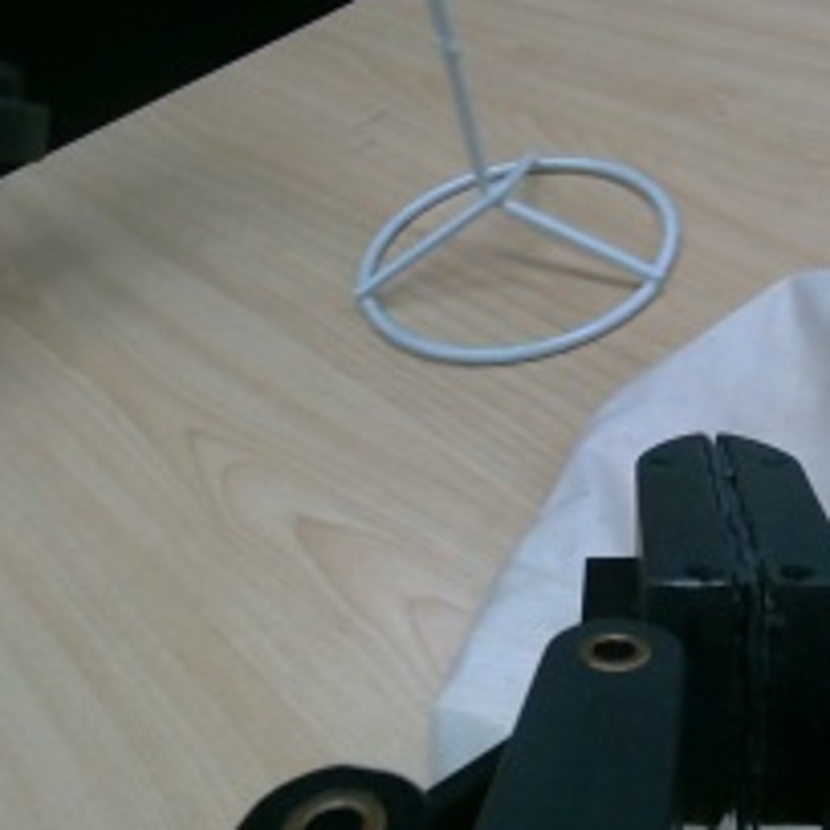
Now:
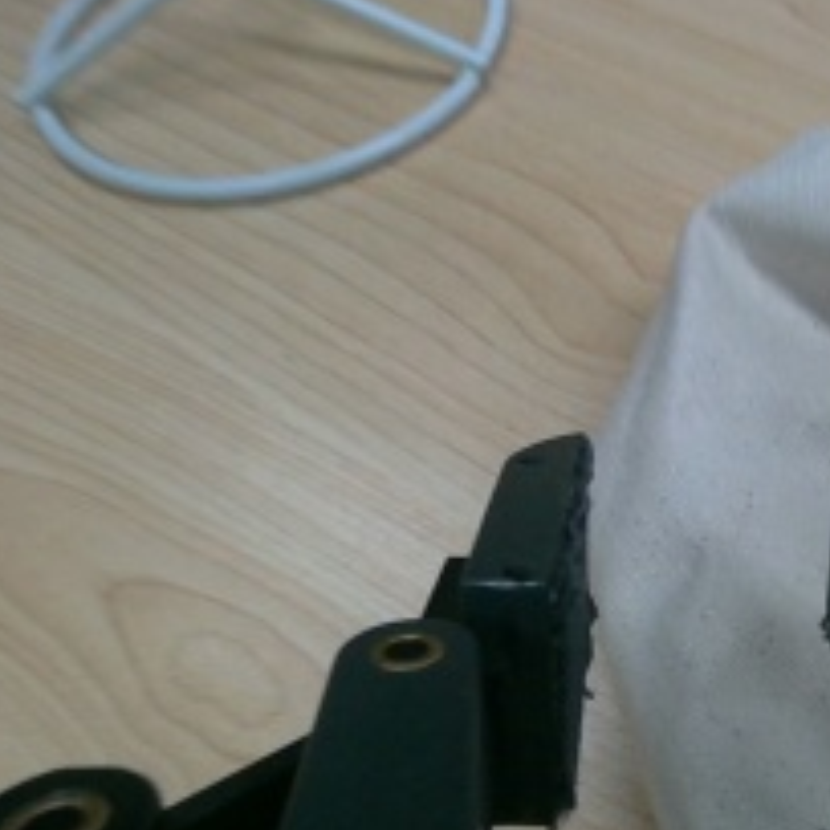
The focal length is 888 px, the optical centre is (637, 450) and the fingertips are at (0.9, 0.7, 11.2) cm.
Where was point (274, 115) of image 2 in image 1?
[516, 306]
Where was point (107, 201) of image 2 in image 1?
[407, 360]
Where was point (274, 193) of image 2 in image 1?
[515, 359]
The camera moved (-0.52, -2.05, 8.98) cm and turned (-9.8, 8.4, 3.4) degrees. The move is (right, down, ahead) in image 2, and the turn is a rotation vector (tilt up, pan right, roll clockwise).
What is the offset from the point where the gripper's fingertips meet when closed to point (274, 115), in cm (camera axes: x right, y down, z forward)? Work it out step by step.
In image 1: (516, 306)
Lens distortion: small
Without the rotation = (516, 306) rotated by (9.8, -8.4, -3.4) degrees = (357, 148)
Disparity in x = 357 − 274 = 83 px
Pixels from centre = 357 − 637 = -280 px
Depth = (focal length × move right − pixels from centre × move ahead) ÷ disparity = (888 × (-0.52) − (-280) × 8.98) ÷ 83 = (-461.76 − (-2514.4)) ÷ 83 = 2052.64 ÷ 83 = 24.7 cm
Right of the camera = (x − centre x) × depth ÷ focal length = (274 − 637) × 24.7 ÷ 888 = -10.1 cm
Down from the camera = (y − centre y) × depth ÷ focal length = (115 − 450) × 24.7 ÷ 888 = -9.3 cm
Offset = (right, down, depth) − fingertips = (-10.1, -9.3, 24.7) − (0.9, 0.7, 11.2) = (-11.0, -10.0, 13.5) cm
Between the fingers? no
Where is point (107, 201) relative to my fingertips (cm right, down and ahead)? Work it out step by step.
In image 1: (407, 360)
Lens distortion: small
Without the rotation = (407, 360) rotated by (9.8, -8.4, -3.4) degrees = (241, 212)
Disparity in x = 241 − 107 = 134 px
Pixels from centre = 241 − 637 = -396 px
Depth = (focal length × move right − pixels from centre × move ahead) ÷ disparity = (888 × (-0.52) − (-396) × 8.98) ÷ 134 = (-461.76 − (-3556.08)) ÷ 134 = 3094.32 ÷ 134 = 23.1 cm
Right of the camera ≈ -13.9 cm
Down from the camera ≈ -6.6 cm
Offset = (right, down, depth) − fingertips = (-13.9, -6.6, 23.1) − (0.9, 0.7, 11.2) = (-14.8, -7.3, 11.9) cm
Between the fingers? no
